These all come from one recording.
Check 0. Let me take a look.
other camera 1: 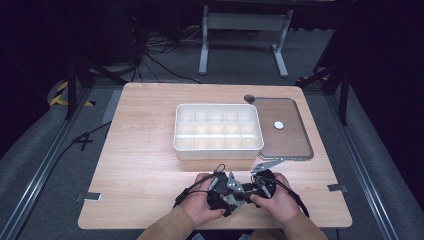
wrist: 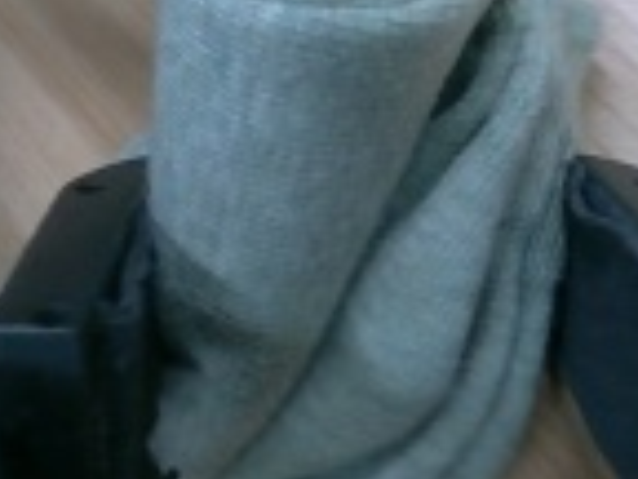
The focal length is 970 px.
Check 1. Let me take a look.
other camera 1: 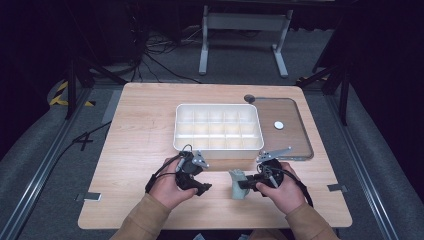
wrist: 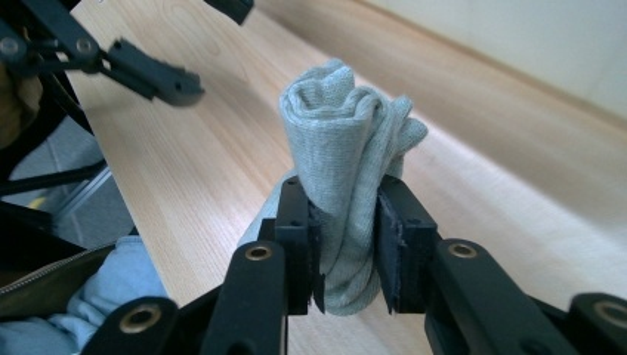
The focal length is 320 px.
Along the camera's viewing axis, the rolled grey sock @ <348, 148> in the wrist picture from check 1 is 76 mm out.
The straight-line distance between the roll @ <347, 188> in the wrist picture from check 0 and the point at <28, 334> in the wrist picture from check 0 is 27 mm.
